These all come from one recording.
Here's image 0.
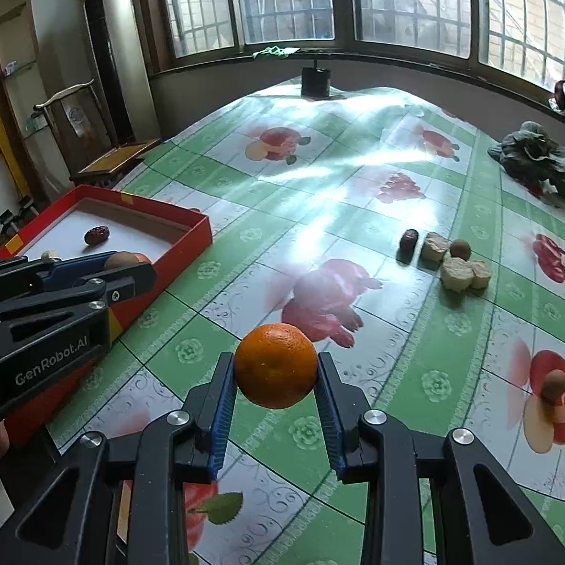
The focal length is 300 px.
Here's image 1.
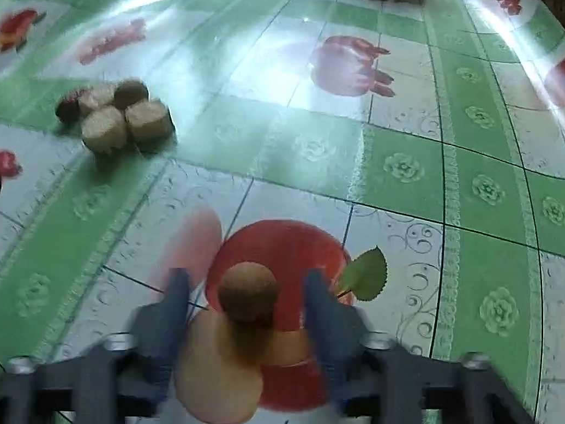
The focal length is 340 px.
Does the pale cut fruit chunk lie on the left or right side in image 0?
Right.
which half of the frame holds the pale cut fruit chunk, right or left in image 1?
Left.
